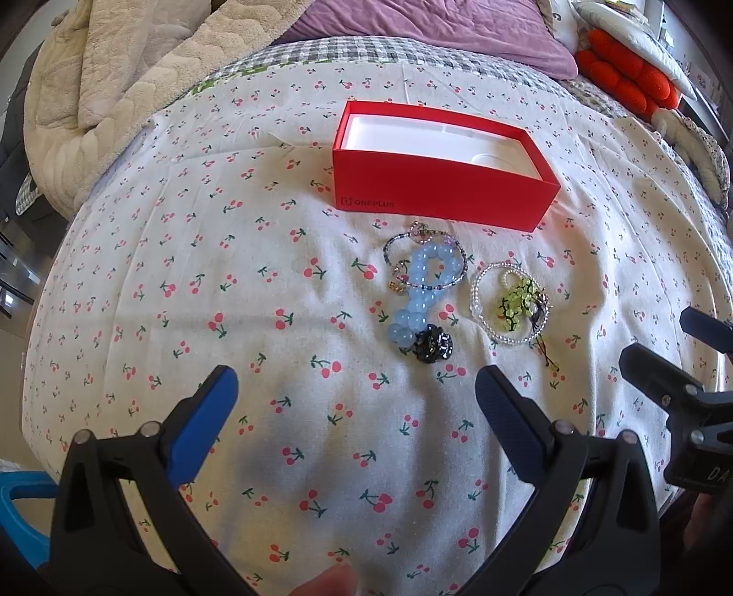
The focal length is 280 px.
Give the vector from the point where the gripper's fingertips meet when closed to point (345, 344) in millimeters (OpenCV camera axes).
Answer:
(-5, -2, 36)

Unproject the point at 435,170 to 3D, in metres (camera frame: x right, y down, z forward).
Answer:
(0.056, -0.081, 0.176)

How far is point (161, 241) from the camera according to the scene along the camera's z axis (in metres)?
0.213

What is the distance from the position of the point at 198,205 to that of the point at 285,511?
0.829ft

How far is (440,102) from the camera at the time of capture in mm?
315

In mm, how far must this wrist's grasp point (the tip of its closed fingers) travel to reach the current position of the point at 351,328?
42

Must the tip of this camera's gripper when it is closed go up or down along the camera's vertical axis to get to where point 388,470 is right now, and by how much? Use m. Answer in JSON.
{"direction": "down", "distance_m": 0.063}

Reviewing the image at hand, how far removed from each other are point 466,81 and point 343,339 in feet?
1.335

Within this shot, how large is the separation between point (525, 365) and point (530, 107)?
1.332ft

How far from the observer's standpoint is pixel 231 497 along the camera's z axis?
0.116 metres

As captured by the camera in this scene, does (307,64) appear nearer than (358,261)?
No

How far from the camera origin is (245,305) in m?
0.177

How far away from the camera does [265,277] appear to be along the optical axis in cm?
18.7

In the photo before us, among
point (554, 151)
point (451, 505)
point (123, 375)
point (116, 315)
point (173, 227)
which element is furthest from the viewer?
point (554, 151)

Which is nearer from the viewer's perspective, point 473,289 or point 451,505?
point 451,505

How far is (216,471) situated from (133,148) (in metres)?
0.488

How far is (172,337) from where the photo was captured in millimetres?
168

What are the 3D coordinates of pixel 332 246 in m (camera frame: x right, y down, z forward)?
(-0.015, -0.030, 0.198)

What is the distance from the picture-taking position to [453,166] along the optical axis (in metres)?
0.171

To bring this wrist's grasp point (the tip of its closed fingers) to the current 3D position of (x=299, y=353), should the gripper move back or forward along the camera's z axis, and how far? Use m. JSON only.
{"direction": "forward", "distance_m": 0.032}

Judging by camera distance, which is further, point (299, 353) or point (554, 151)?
point (554, 151)

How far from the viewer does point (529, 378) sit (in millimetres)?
153

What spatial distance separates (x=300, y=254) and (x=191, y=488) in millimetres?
175

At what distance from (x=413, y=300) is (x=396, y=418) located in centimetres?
7.5

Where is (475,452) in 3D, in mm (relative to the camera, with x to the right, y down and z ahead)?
(70, 93, 131)

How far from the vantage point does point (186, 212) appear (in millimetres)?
225

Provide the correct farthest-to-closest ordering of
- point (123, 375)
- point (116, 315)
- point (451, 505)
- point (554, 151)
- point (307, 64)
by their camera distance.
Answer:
point (307, 64)
point (554, 151)
point (116, 315)
point (123, 375)
point (451, 505)
